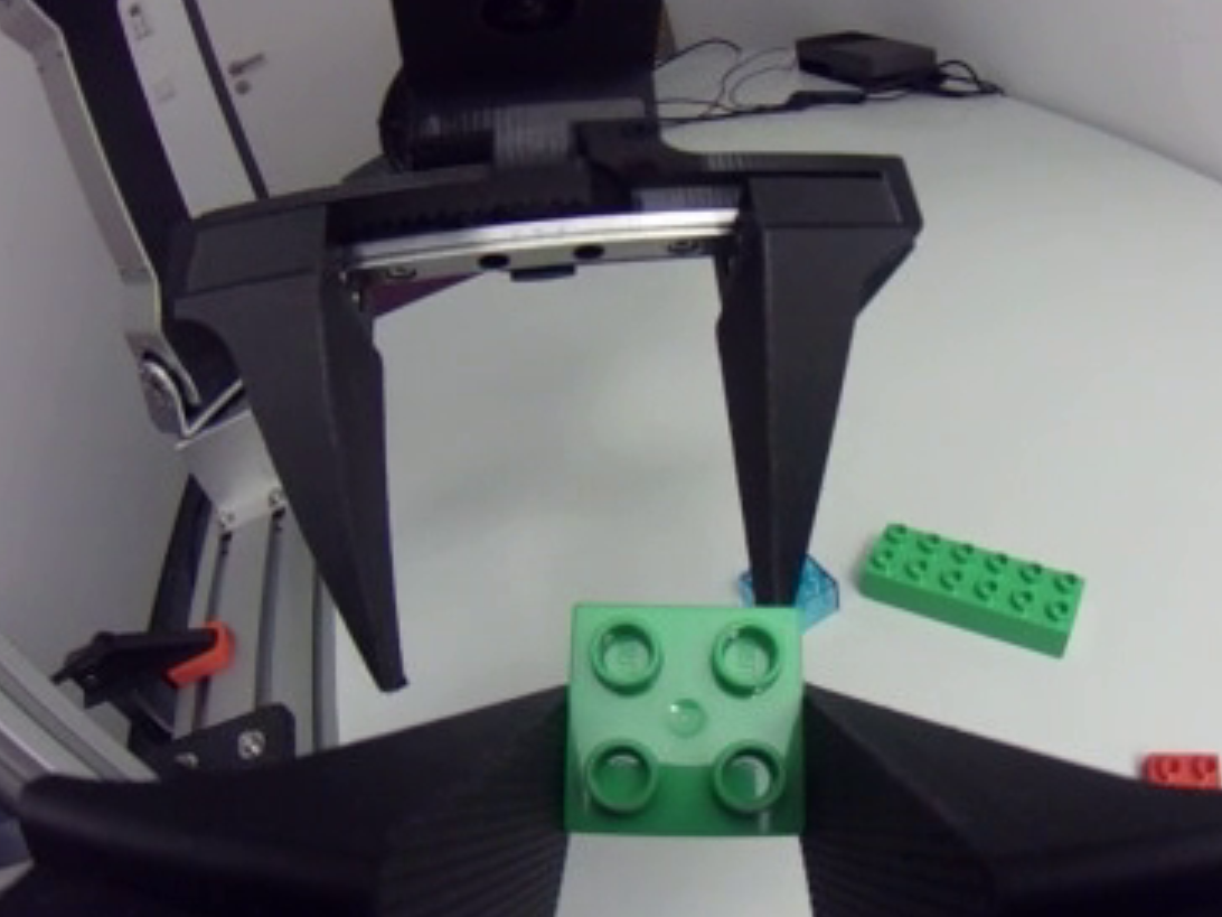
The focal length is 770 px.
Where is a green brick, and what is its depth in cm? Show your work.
Pixel: (683, 673)
Endpoints: (684, 609), (684, 834)
Size in pixels = 834 - 609 = 225 px
Physical size ≈ 3.0 cm
Depth = focal length · physical size / size in pixels = 770 · 3.0 / 225 = 10.3 cm
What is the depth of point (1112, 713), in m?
0.27
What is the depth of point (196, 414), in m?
0.37
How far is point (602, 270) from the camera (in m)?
0.64
